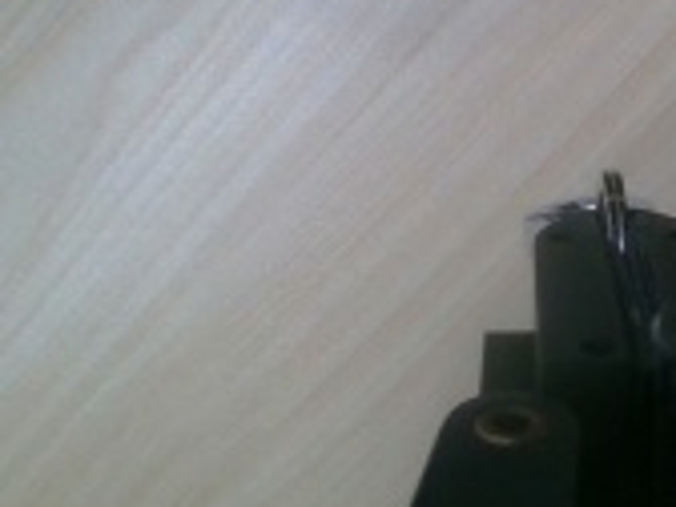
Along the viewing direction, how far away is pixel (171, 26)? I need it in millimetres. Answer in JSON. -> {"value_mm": 237}
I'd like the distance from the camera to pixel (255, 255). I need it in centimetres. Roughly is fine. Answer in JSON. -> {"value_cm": 25}
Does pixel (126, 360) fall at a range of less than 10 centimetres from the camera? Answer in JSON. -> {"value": false}
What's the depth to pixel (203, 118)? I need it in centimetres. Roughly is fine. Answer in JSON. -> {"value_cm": 24}
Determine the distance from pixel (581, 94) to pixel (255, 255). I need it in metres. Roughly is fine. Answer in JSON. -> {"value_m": 0.10}
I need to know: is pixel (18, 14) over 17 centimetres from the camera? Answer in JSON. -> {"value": true}
